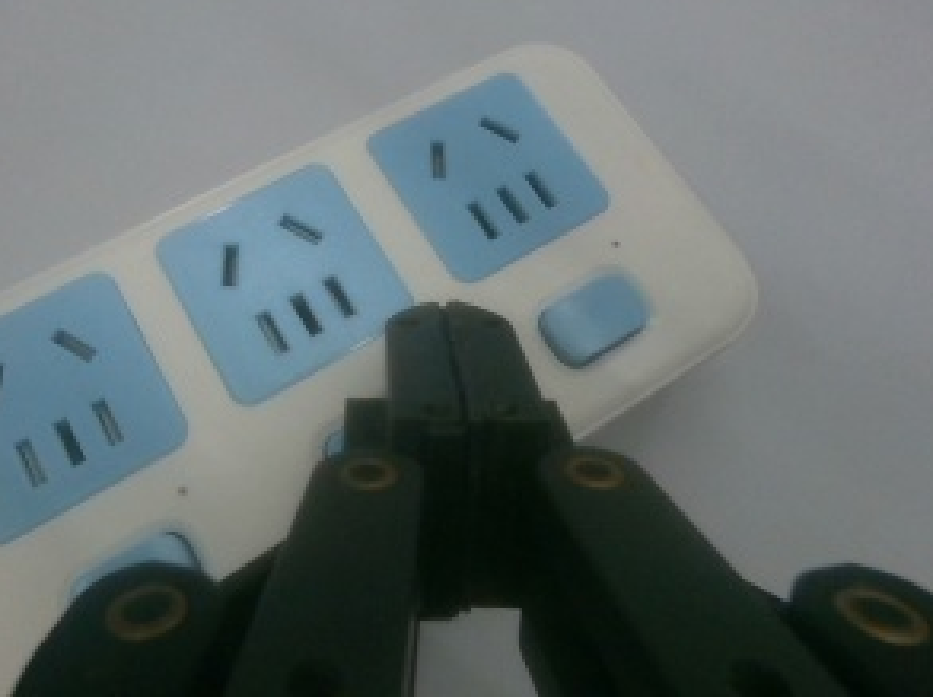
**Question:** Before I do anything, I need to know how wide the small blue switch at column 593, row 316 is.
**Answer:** 1.1 centimeters

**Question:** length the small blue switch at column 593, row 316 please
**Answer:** 1.9 centimeters

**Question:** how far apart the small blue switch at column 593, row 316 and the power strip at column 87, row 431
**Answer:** 8.4 centimeters

